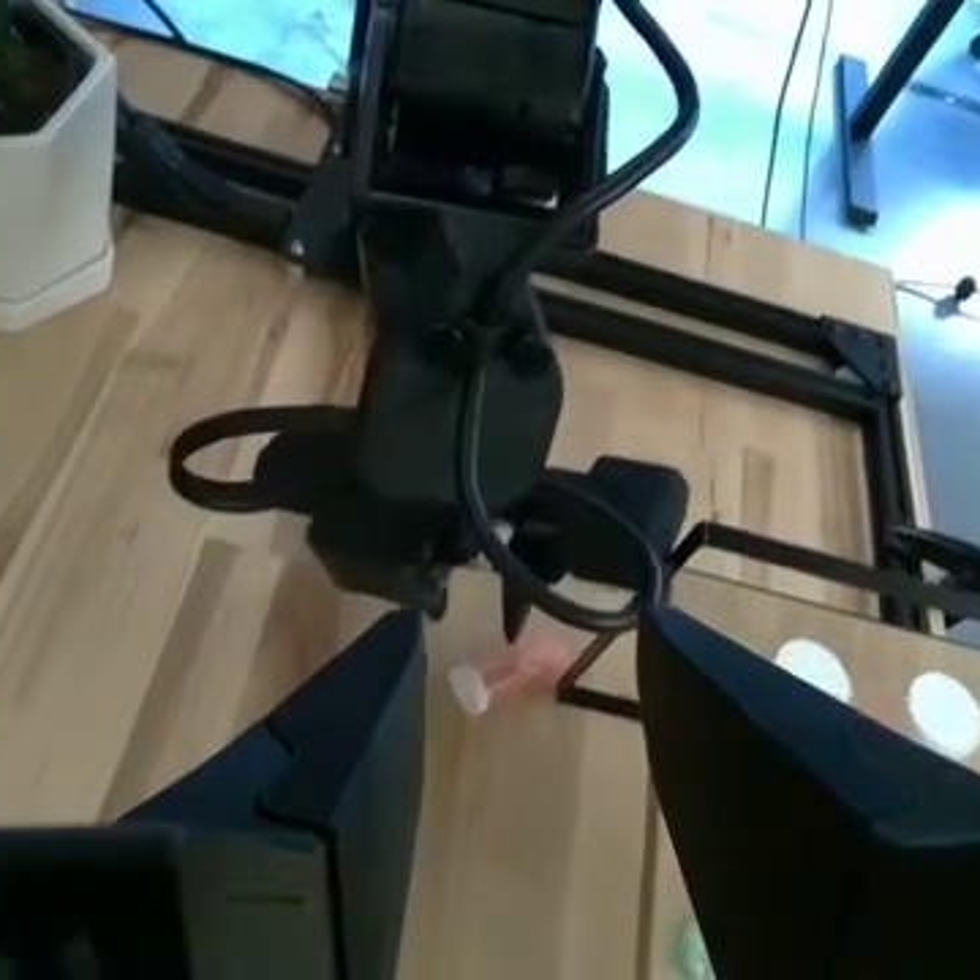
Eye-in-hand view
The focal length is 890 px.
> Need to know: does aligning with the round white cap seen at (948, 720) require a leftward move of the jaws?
Nope.
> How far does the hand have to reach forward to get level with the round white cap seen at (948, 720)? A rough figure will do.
Close to 14 cm.
